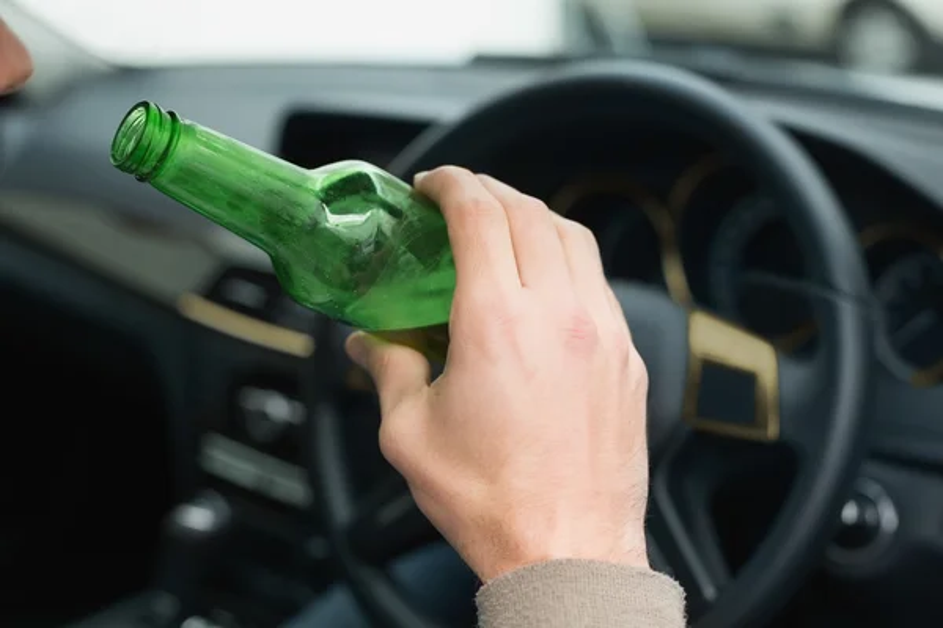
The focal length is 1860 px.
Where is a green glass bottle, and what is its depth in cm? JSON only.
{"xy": [304, 219], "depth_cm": 69.1}
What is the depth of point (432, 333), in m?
0.712
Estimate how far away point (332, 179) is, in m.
0.698
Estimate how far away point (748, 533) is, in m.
0.921
